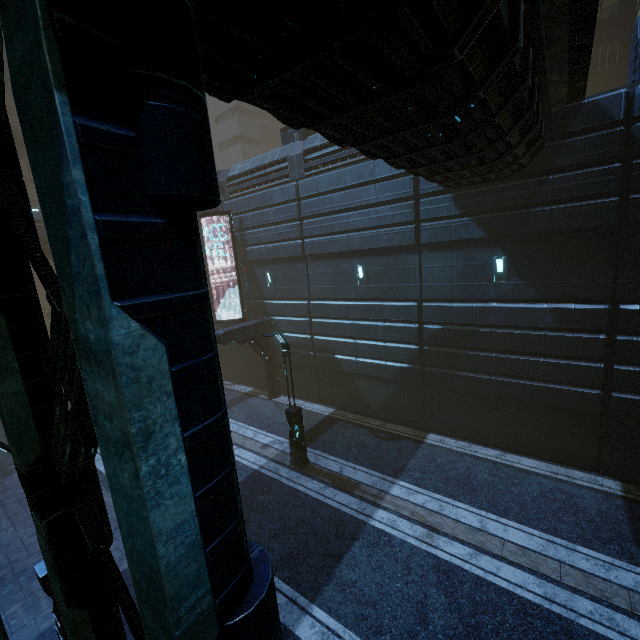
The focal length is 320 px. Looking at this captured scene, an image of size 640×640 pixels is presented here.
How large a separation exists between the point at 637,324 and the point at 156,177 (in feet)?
43.1

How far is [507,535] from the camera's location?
908 centimetres

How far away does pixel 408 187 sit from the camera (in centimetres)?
1265

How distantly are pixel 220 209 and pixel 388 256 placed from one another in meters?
11.4

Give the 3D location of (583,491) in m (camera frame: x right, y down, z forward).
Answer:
(8.53, 5.55, 10.36)

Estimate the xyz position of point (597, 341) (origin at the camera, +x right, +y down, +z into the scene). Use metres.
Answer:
(8.81, 0.68, 10.16)

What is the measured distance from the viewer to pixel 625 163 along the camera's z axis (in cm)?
928

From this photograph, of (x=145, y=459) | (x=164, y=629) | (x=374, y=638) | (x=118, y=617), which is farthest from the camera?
(x=374, y=638)

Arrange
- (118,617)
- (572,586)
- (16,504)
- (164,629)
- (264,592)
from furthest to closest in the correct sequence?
(16,504)
(572,586)
(118,617)
(264,592)
(164,629)

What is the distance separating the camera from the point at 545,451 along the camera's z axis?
1188cm

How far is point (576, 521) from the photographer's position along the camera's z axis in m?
9.30

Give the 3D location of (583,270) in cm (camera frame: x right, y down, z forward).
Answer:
(838, -157, 1017)

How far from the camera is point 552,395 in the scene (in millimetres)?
11195

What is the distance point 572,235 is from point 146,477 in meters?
12.9

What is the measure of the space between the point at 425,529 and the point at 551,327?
7709 millimetres

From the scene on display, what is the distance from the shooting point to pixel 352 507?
10562 millimetres

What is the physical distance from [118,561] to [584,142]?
723 inches

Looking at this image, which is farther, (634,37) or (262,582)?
(634,37)

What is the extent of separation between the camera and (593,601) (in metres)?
7.27

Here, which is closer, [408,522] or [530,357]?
[408,522]

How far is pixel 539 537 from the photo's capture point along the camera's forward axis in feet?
29.2

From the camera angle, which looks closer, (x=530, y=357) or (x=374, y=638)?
(x=374, y=638)

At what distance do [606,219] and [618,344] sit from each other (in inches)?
151
